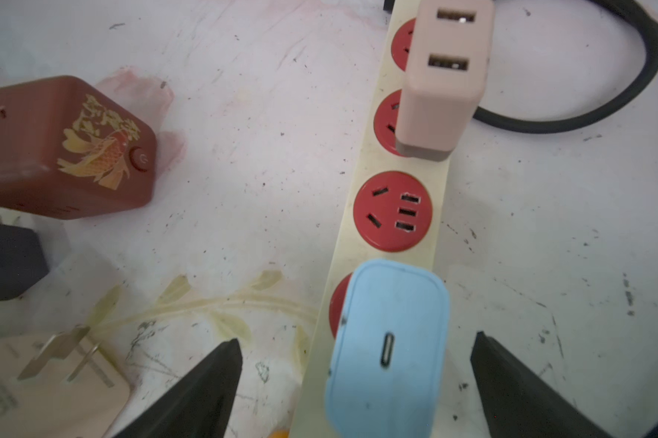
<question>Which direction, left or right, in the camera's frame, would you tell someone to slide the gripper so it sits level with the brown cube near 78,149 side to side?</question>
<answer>left</answer>
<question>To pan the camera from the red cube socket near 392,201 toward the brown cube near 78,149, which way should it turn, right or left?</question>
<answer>left</answer>
